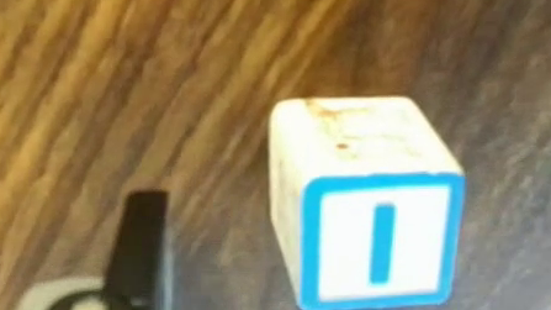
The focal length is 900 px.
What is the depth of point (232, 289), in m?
0.202
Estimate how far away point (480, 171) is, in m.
0.194
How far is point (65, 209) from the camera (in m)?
0.188
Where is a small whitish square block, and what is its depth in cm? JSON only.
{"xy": [365, 172], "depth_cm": 15.6}
